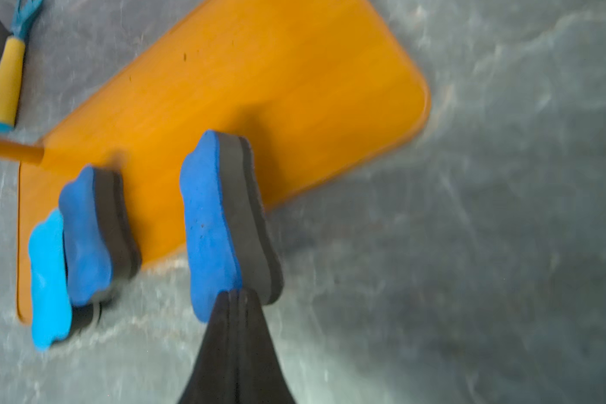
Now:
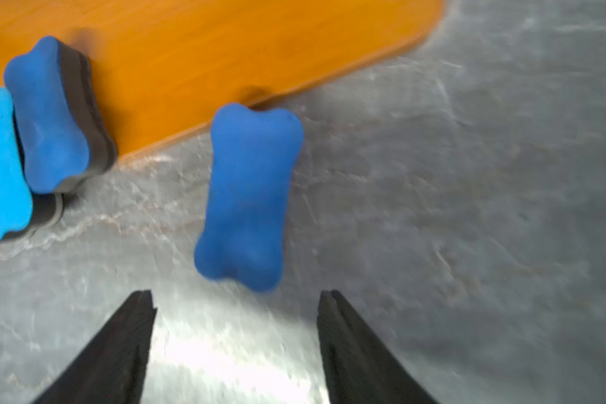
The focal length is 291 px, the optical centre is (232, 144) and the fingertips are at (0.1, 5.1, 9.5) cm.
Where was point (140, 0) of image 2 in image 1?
[158, 121]
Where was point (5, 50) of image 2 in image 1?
[70, 168]
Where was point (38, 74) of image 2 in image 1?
[80, 198]
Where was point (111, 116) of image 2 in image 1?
[137, 226]
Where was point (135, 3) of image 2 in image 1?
[155, 125]
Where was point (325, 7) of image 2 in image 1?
[310, 112]
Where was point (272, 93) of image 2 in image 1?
[268, 200]
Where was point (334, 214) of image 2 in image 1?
[343, 332]
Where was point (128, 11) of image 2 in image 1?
[150, 131]
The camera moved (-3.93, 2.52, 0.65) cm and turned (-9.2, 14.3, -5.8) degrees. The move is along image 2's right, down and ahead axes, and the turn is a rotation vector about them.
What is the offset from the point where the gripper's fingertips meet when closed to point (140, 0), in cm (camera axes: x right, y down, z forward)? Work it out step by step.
In image 1: (158, 121)
Lens distortion: small
Corrected for the turn = (158, 121) rotated by (9.2, -14.3, 5.8) degrees = (76, 55)
Parallax in x = 76 − 140 = -64 px
Pixels from centre = 76 − 232 = -156 px
Depth = (focal length × move right − pixels from centre × move ahead) / parallax = (291 × (-3.93) − (-156) × 0.65) / (-64) = (-1143.63 − (-101.4)) / (-64) = -1042.23 / (-64) = 16.3 cm
Right of the camera ≈ -5.1 cm
Down from the camera ≈ -7.5 cm
Offset = (right, down, depth) − fingertips = (-5.1, -7.5, 16.3) − (0.1, 5.1, 9.5) = (-5.2, -12.6, 6.8) cm
Between the fingers? no
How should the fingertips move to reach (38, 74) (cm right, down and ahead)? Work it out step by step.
In image 1: (80, 198)
Lens distortion: small
Corrected for the turn = (80, 198) rotated by (9.2, -14.3, 5.8) degrees = (-29, 134)
Parallax in x = -29 − 38 = -67 px
Pixels from centre = -29 − 232 = -261 px
Depth = (focal length × move right − pixels from centre × move ahead) / parallax = (291 × (-3.93) − (-261) × 0.65) / (-67) = (-1143.63 − (-169.65)) / (-67) = -973.98 / (-67) = 14.5 cm
Right of the camera ≈ -9.7 cm
Down from the camera ≈ -3.3 cm
Offset = (right, down, depth) − fingertips = (-9.7, -3.3, 14.5) − (0.1, 5.1, 9.5) = (-9.8, -8.4, 5.0) cm
Between the fingers? no
